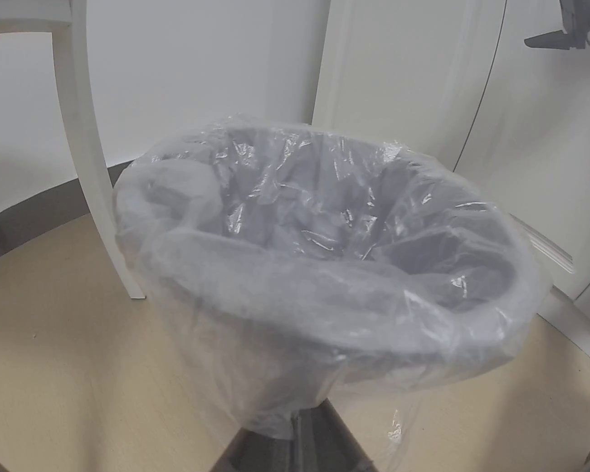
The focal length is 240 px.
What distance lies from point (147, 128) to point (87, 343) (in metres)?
0.49

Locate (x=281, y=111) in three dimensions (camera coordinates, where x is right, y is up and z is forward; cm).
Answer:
(-4.6, 44.7, 79.6)

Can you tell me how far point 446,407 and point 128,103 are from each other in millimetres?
810

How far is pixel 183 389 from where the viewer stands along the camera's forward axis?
0.701ft

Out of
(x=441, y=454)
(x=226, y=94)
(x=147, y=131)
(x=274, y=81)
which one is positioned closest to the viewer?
(x=441, y=454)

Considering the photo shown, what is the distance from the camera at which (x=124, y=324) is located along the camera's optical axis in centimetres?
26.3

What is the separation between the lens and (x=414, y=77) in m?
0.42

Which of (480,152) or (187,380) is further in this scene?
(480,152)

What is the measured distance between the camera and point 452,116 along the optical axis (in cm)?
39.8

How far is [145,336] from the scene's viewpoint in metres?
0.26

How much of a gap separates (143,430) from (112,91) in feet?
2.01

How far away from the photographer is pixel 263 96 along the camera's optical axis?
2.311 feet

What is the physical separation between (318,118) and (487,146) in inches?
16.64

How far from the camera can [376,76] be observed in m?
0.47

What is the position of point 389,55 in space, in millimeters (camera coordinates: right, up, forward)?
(205, 399, 427)

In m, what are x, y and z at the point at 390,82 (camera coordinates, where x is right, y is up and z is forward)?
(0.211, 0.347, 0.455)

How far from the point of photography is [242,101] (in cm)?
66.0

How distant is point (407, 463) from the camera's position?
0.554 ft

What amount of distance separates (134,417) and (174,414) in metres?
0.05

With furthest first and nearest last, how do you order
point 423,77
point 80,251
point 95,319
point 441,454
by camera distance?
1. point 423,77
2. point 80,251
3. point 95,319
4. point 441,454

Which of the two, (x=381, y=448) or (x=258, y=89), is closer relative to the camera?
(x=381, y=448)

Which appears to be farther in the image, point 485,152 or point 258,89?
point 258,89

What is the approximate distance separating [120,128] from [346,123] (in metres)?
0.55
